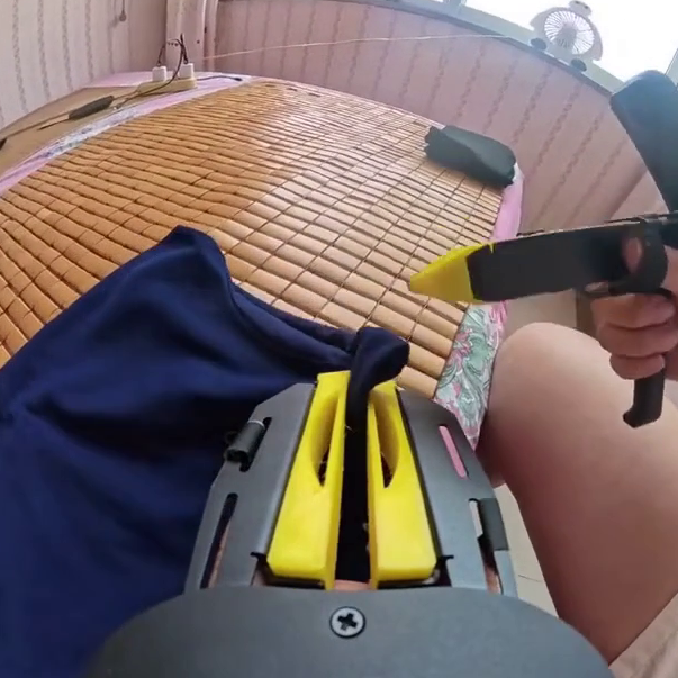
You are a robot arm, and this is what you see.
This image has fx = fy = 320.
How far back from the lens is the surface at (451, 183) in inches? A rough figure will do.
19 in.
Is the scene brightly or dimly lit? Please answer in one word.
Brightly
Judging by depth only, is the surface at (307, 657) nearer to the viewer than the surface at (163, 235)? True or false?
True.
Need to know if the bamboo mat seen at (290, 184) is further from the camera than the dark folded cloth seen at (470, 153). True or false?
False.
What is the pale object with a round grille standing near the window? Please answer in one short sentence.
It is a small electric fan.
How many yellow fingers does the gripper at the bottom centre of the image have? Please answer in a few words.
Two yellow fingers
